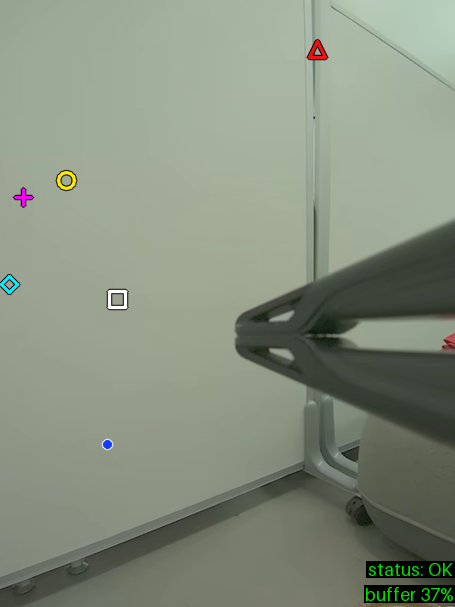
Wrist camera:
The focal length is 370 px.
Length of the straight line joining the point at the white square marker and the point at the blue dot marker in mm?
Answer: roughly 233 mm
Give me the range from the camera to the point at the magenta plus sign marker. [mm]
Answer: It's about 509 mm away.
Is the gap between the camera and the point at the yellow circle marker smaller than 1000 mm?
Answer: yes
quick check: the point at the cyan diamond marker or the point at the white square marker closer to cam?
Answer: Should be the point at the cyan diamond marker.
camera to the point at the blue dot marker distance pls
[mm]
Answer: Somewhere near 562 mm.
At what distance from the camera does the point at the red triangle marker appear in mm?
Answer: Roughly 837 mm.
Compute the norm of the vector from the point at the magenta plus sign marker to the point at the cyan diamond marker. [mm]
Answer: About 119 mm, straight-line.
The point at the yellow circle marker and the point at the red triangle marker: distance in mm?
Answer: Best guess: 635 mm.
